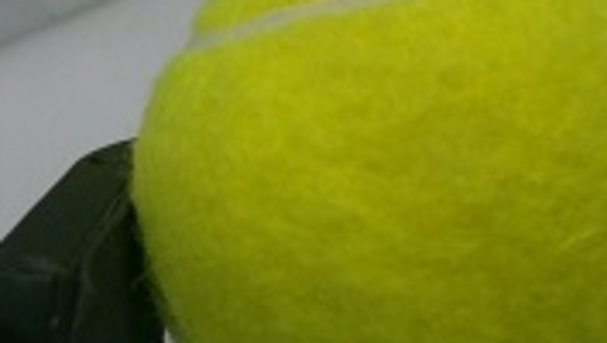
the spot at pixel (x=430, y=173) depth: 63 mm
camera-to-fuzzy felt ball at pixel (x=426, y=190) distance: 63 mm
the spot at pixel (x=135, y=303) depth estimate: 85 mm
